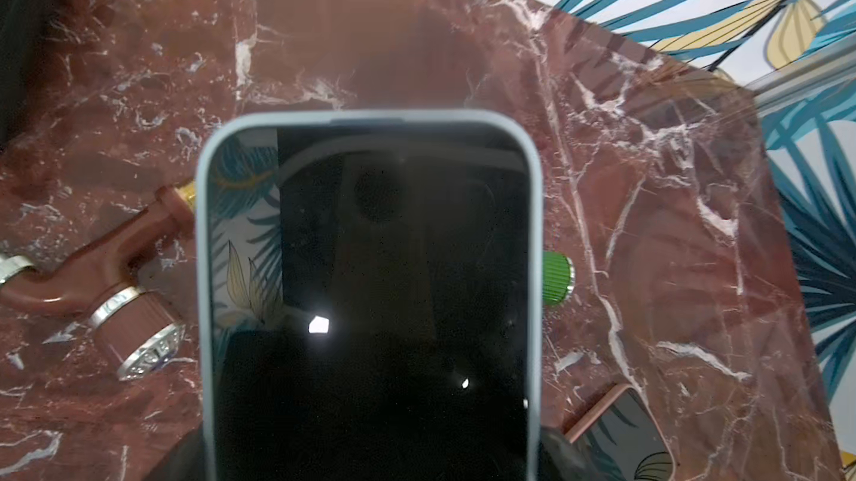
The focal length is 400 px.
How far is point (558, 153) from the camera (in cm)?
38.3
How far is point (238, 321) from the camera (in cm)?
9.2
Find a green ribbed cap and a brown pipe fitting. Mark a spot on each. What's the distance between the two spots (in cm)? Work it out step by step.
Green ribbed cap: at (557, 279), depth ≈ 29.8 cm
Brown pipe fitting: at (88, 282), depth ≈ 20.6 cm
Offset in the image plane ≈ 28.5 cm
Depth offset = 29.8 - 20.6 = 9.2 cm
Total distance = √(offset in the image plane² + depth offset²) = √(28.5² + 9.2²) = 29.9 cm
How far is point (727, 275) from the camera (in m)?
0.428
